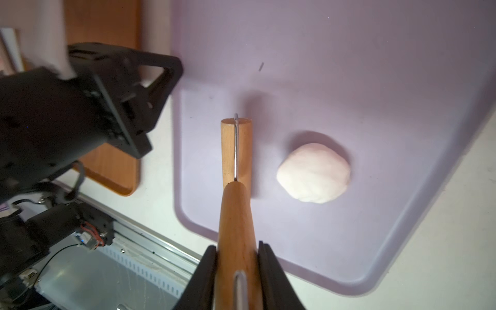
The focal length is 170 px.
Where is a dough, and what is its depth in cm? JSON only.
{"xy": [314, 173], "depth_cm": 17.2}
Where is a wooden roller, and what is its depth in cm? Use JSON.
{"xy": [236, 150], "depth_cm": 15.3}
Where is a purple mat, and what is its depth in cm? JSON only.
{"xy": [349, 67], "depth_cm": 15.2}
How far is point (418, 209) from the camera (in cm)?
16.9
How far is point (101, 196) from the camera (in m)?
0.33
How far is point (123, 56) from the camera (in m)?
0.12
